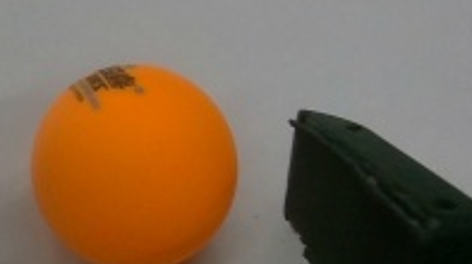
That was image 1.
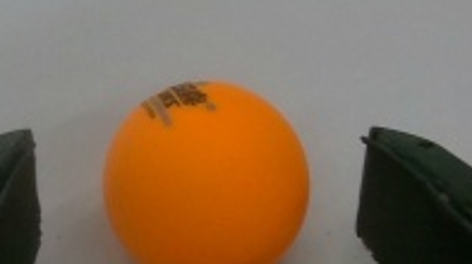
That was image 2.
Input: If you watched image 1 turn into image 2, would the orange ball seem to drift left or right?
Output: Right.
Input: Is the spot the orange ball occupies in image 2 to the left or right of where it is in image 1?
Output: Right.
